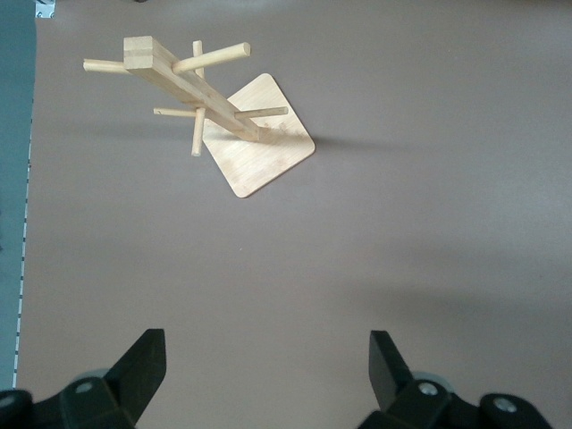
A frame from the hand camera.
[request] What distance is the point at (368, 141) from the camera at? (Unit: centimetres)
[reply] The depth is 56.7 centimetres.
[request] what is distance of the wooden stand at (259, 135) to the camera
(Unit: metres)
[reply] About 0.585 metres from the camera.
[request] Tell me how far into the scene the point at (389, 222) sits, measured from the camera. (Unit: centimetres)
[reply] Somewhere near 56.6 centimetres.
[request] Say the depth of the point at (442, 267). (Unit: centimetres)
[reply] 55.5 centimetres from the camera.
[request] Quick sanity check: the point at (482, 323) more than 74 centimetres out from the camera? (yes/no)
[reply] No.
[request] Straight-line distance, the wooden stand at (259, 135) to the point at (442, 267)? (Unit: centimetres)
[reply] Around 37.0 centimetres.
